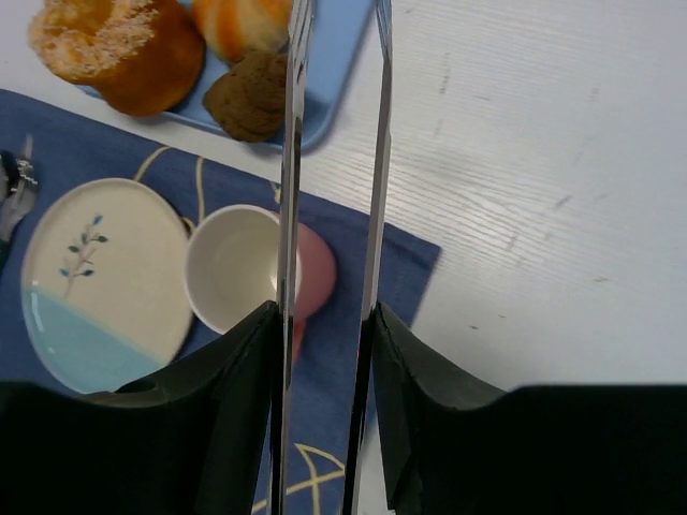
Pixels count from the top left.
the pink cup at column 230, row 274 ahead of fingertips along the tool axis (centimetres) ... 10
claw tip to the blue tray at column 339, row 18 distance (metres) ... 0.30
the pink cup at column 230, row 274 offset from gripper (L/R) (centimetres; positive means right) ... -7
